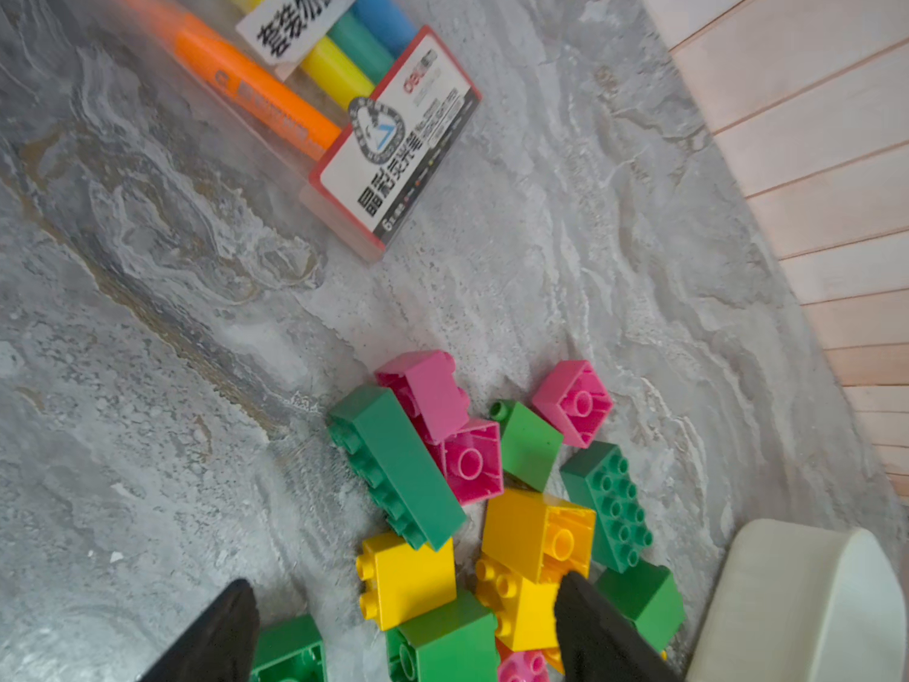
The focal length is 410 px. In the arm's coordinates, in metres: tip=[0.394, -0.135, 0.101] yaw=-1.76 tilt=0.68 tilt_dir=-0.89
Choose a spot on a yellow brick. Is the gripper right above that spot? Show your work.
Yellow brick: pixel (411, 580)
Where the gripper would land: (303, 504)
Gap right in the picture ~ 0.043 m
Gap up in the picture ~ -0.033 m
Picture right, in the arm's axes = (cos(yaw), sin(yaw)) = (cos(-1.76), sin(-1.76)) = (-0.188, -0.982)
Picture up, in the arm's axes = (-sin(yaw), cos(yaw)) = (0.982, -0.188)
Move = gap right * picture right + gap up * picture up = 0.043 * (-0.188, -0.982) + (-0.033) * (0.982, -0.188) = (-0.040, -0.036) m
New position = tip + move = (0.394, -0.135) + (-0.040, -0.036) = (0.354, -0.171) m
Length of the move = sqrt((-0.040)**2 + (-0.036)**2) = 0.054 m
Lined up (within 0.02 m)? 0.054 >= 0.02, so no
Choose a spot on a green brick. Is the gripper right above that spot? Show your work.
Green brick: pixel (449, 652)
Where the gripper would land: (303, 504)
Gap right in the picture ~ 0.054 m
Gap up in the picture ~ -0.057 m
Picture right, in the arm's axes = (cos(yaw), sin(yaw)) = (cos(-1.76), sin(-1.76)) = (-0.188, -0.982)
Picture up, in the arm's axes = (-sin(yaw), cos(yaw)) = (0.982, -0.188)
Move = gap right * picture right + gap up * picture up = 0.054 * (-0.188, -0.982) + (-0.057) * (0.982, -0.188) = (-0.066, -0.042) m
New position = tip + move = (0.394, -0.135) + (-0.066, -0.042) = (0.328, -0.177) m
Length of the move = sqrt((-0.066)**2 + (-0.042)**2) = 0.078 m
Lined up (within 0.02 m)? 0.078 >= 0.02, so no
